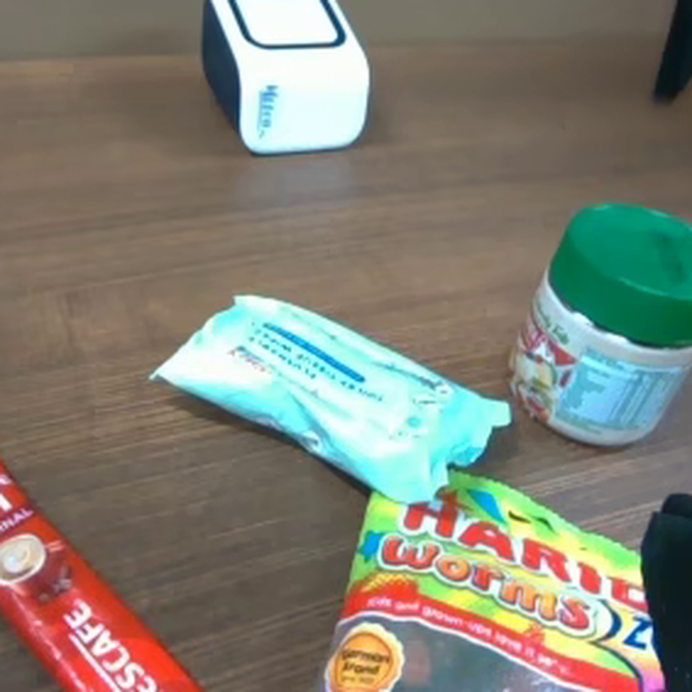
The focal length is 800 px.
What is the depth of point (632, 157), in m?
0.570
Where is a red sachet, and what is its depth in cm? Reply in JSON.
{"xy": [86, 634], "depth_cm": 24.1}
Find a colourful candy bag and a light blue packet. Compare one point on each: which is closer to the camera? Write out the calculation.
Colourful candy bag: at (492, 600), depth ≈ 24.4 cm
Light blue packet: at (292, 370), depth ≈ 32.3 cm
Comparison: 24.4 < 32.3
Answer: colourful candy bag
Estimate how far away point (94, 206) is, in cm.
44.9
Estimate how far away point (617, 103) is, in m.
0.646
